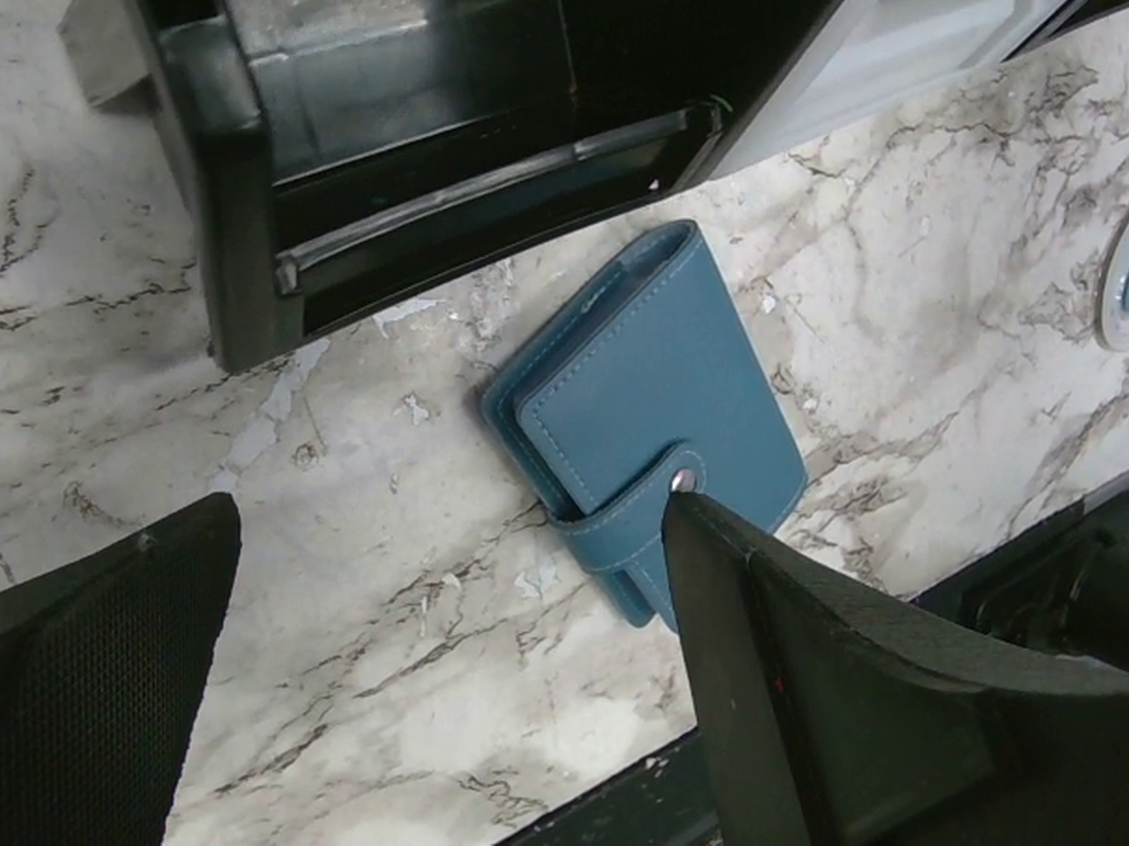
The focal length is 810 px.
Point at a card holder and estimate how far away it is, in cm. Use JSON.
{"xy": [632, 412], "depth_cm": 21.5}
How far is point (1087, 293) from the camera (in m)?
0.367
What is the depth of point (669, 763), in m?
0.292
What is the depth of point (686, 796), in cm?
30.3
